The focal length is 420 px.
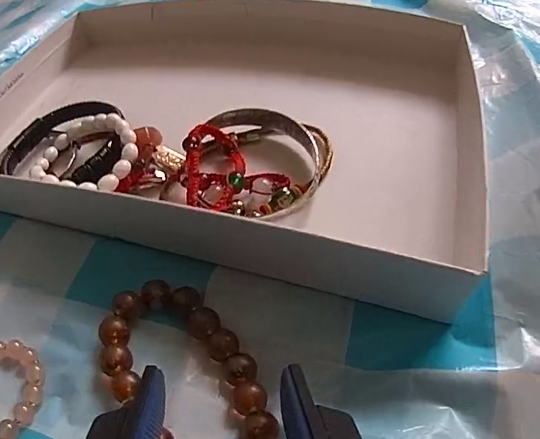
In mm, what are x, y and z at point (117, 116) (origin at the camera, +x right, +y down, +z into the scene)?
(-78, -56, 206)

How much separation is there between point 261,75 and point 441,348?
0.187 m

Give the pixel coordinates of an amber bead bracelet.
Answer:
[244,397]

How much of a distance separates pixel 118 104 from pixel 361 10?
16.3 centimetres

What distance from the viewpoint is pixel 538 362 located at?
0.119 m

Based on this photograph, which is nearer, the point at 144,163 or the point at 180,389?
the point at 180,389

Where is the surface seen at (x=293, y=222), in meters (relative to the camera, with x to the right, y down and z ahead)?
(0.010, 0.001, 0.175)

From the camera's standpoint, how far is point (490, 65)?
0.240 m

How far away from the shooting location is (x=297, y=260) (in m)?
0.142

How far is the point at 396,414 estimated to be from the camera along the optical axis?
0.393 feet

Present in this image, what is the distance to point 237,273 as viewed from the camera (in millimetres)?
161

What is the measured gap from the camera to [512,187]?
0.165 metres

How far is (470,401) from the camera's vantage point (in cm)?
11.8

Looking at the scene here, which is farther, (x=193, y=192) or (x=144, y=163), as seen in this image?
(x=144, y=163)

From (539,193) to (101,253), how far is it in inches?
7.52

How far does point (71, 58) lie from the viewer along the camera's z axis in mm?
296

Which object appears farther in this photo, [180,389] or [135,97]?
[135,97]

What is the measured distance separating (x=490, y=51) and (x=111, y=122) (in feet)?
0.826
